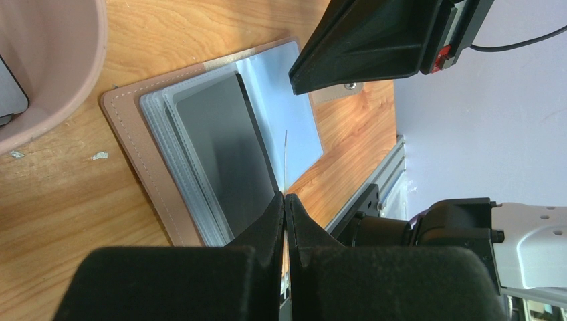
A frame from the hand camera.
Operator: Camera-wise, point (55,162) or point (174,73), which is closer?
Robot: Point (55,162)
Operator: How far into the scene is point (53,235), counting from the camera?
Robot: 10.6 centimetres
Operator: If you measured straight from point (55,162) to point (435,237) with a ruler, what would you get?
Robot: 27.8 centimetres
